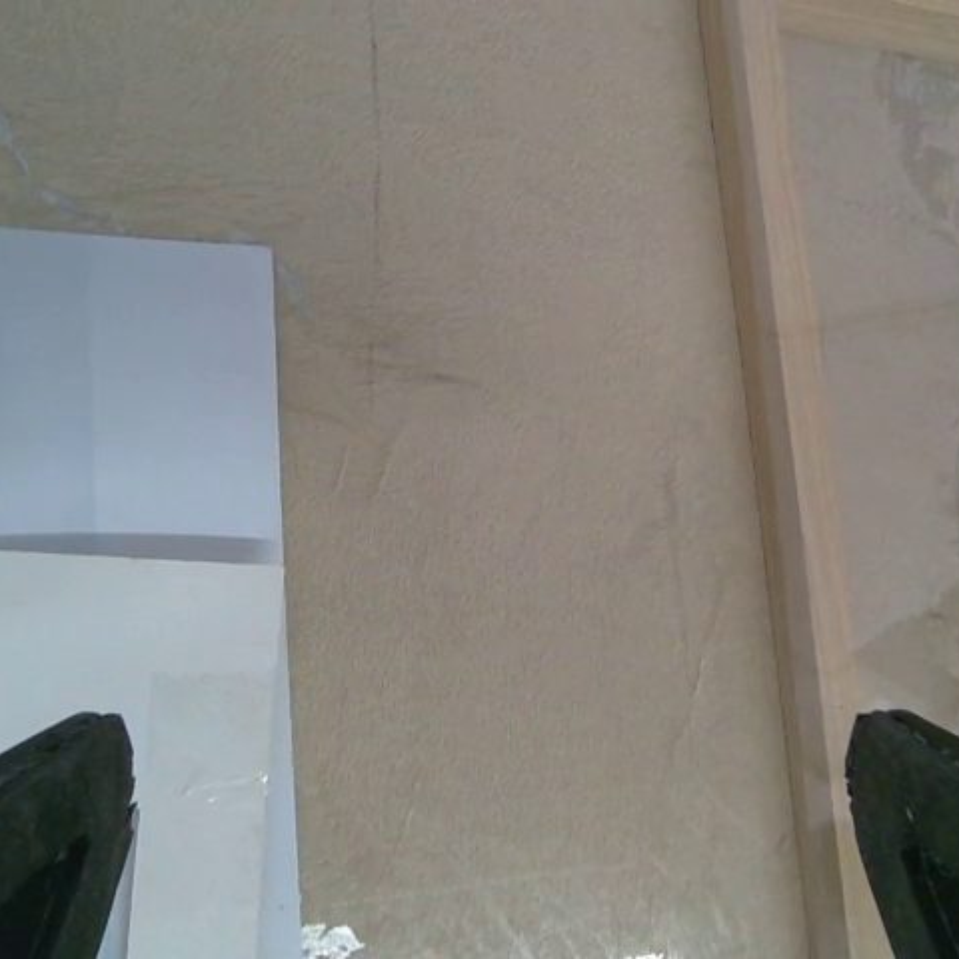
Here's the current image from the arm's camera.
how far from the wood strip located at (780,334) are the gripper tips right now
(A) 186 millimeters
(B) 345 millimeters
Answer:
(A) 186 millimeters
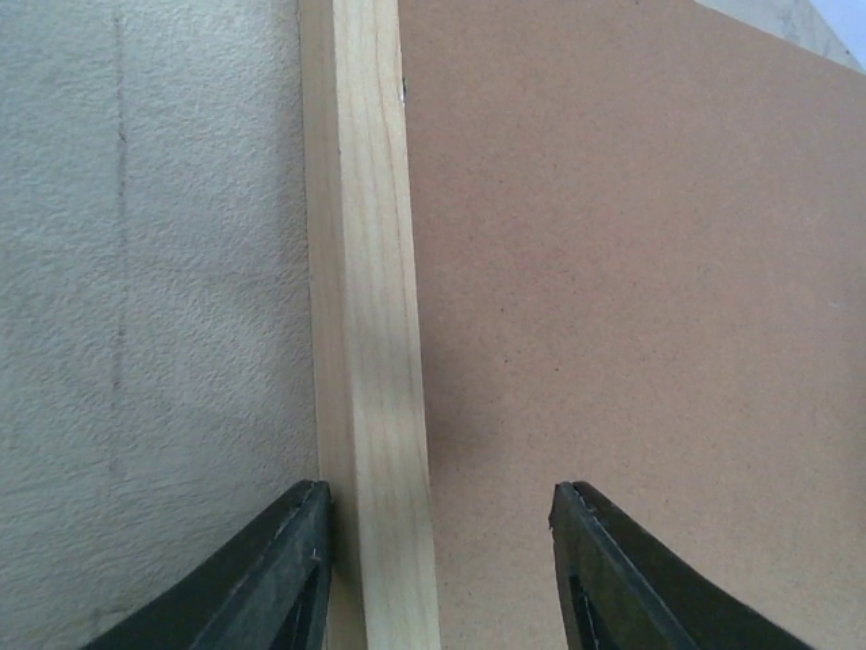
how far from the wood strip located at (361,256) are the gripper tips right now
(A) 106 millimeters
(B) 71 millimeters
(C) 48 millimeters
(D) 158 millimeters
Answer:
(C) 48 millimeters
